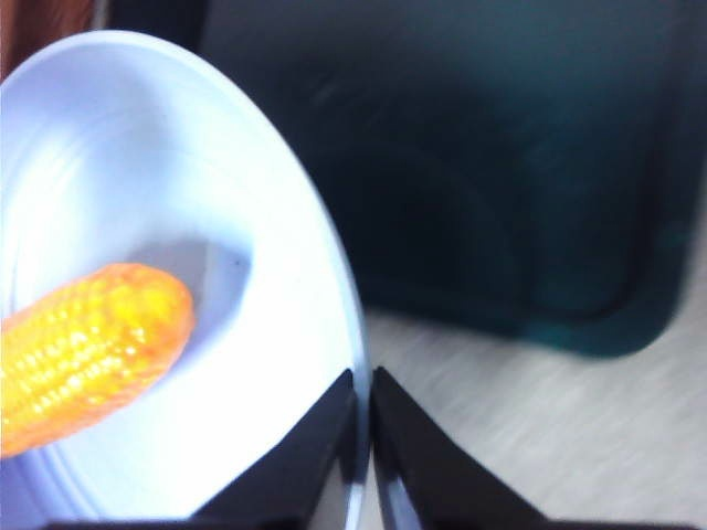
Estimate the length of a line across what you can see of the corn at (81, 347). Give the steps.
Actual span: about 4.3 cm
Endpoints: (50, 292), (116, 409)
Span in the image = sqrt((116 - 50)^2 + (409 - 292)^2) = 134 px
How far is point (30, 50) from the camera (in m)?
0.227
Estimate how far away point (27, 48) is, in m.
0.225
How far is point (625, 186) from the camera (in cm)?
15.2
